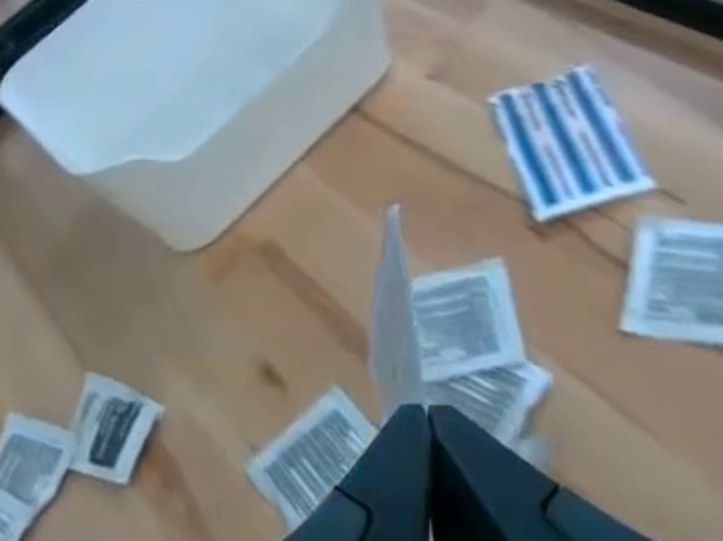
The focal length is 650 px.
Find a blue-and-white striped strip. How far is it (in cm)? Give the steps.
Location: (578, 164)
Endpoints: (515, 164), (619, 123)
Size in pixels = √((619 - 515)² + (164 - 123)²) = 112 px
True size ≈ 5.3 cm
Distance from the camera = focal length · true size / size in pixels = 650 · 5.3 / 112 = 30.8 cm
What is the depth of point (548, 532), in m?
0.065
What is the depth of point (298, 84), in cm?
34.1
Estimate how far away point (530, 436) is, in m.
0.260
